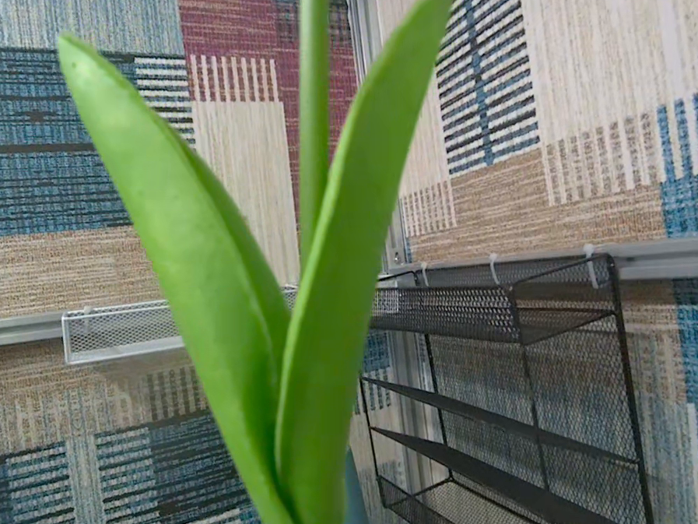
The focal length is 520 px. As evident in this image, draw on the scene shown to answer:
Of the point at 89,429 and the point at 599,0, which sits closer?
the point at 599,0

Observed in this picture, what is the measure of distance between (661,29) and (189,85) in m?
0.561

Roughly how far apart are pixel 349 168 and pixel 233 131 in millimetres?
731

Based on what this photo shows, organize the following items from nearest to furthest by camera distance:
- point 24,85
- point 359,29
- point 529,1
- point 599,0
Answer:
point 599,0 < point 529,1 < point 24,85 < point 359,29

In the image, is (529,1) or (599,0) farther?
(529,1)

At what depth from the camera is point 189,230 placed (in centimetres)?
8.8

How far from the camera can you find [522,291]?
0.596 m

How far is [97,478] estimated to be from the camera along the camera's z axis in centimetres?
65.9

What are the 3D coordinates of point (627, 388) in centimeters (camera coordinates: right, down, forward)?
(25.6, 11.1, 50.1)

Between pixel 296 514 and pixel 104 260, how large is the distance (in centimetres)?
67.5

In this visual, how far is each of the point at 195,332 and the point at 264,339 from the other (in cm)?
1.2

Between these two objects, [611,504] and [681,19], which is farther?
[611,504]

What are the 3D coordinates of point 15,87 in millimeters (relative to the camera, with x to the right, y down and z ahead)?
(-418, -203, 643)

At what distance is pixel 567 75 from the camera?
1.844 feet

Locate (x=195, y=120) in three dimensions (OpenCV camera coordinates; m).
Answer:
(-0.220, -0.187, 0.747)

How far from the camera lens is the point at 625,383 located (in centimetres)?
53.9

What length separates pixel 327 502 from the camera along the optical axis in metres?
0.086

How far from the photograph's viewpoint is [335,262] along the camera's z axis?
3.23 inches

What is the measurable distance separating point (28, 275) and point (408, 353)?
55.4cm

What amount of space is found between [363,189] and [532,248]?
1.935 feet

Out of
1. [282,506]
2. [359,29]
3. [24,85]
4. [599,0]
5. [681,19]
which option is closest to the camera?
[282,506]

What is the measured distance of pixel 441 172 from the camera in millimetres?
757

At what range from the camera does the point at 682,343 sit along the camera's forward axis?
1.639 feet
